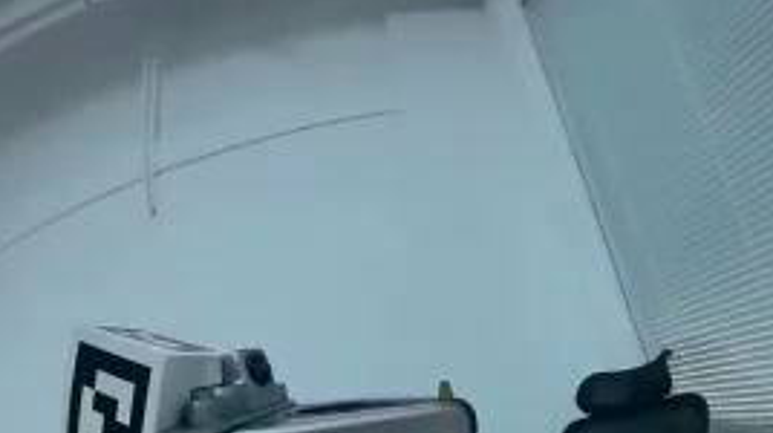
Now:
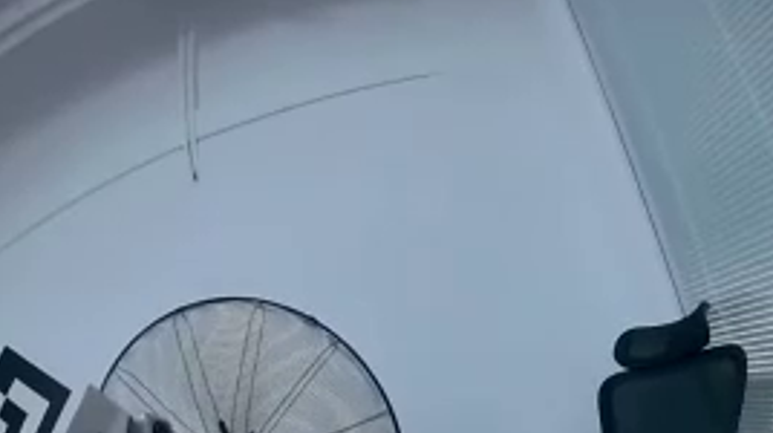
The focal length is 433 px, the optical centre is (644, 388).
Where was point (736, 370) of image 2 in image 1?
[698, 418]
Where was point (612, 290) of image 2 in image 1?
[573, 333]
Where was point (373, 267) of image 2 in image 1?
[329, 309]
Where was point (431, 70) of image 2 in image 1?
[390, 105]
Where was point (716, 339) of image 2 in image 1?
[678, 385]
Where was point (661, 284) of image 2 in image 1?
[623, 326]
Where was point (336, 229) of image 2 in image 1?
[291, 270]
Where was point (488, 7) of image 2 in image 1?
[450, 39]
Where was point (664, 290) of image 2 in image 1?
[626, 332]
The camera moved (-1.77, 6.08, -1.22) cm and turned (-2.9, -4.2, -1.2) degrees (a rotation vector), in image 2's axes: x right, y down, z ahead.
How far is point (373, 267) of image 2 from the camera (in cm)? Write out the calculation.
Same point in image 1: (329, 309)
Lens distortion: too large to triangulate
Estimated depth ~ 119.4 cm
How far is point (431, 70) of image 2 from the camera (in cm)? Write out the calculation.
Same point in image 1: (390, 105)
Lens distortion: too large to triangulate
Estimated depth ~ 124.5 cm
